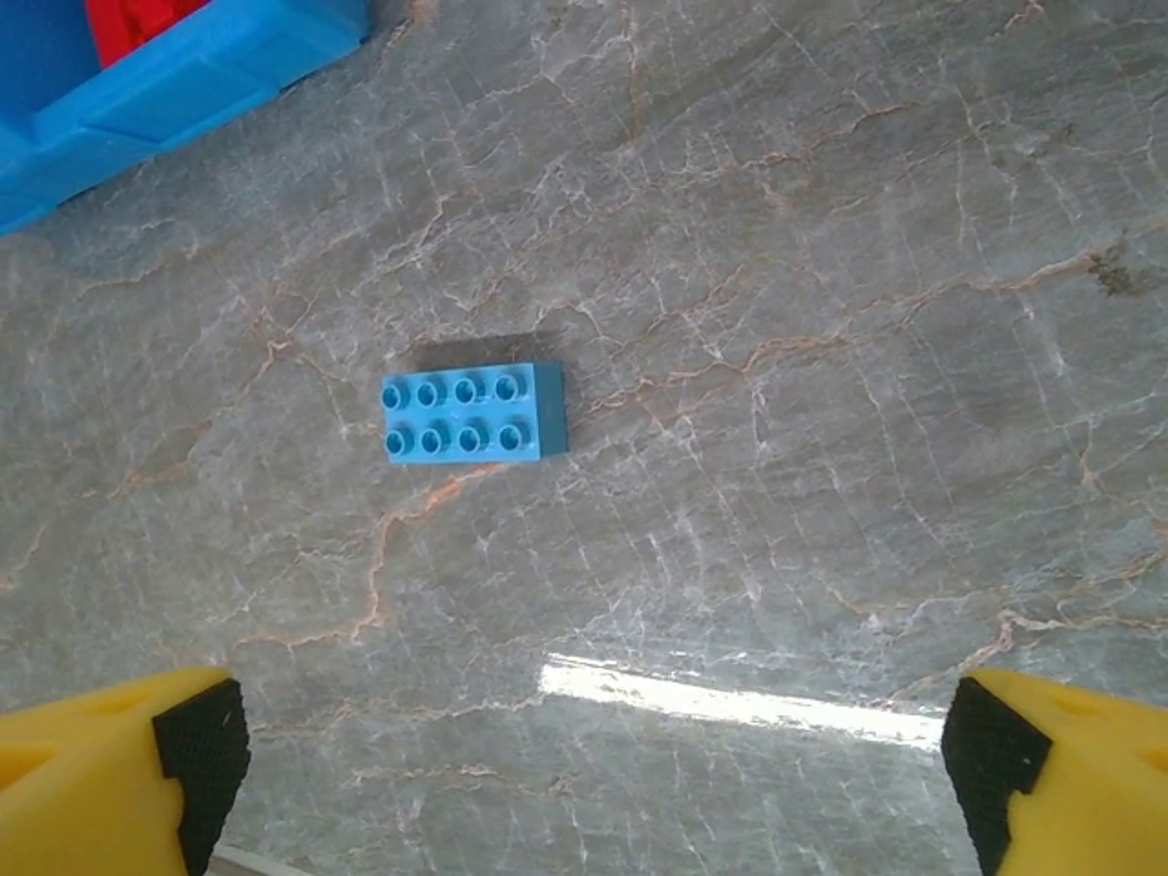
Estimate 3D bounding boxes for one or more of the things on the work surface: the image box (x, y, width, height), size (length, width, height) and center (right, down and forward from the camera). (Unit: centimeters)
blue toy brick: [381, 361, 187, 103]; [6.6, 3.1, 2.3]; [-3.8, -0.8, 24.8] cm

